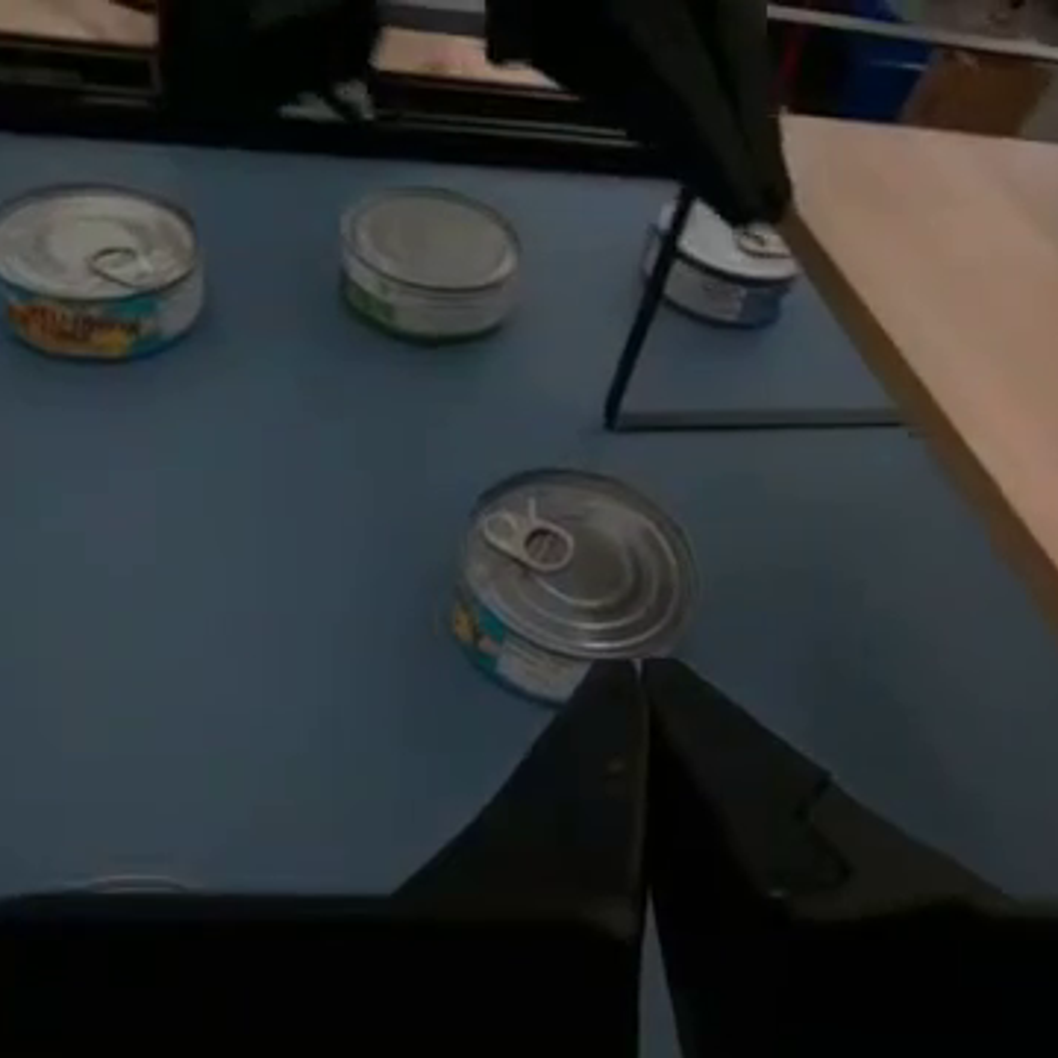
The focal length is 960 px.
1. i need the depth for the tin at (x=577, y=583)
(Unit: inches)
Depth: 12.8 in.
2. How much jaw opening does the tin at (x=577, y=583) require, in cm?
7.8 cm
